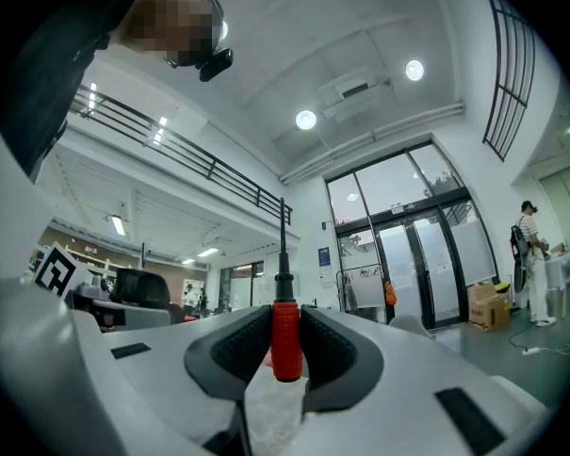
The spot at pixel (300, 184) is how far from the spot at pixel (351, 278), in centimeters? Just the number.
338.6
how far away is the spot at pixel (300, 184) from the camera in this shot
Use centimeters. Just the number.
478.7
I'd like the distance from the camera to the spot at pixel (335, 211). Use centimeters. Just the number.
392.5
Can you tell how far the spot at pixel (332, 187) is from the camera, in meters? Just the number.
4.323
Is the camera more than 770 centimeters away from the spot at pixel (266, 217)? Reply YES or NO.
NO
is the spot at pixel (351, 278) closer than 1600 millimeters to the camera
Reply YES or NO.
NO
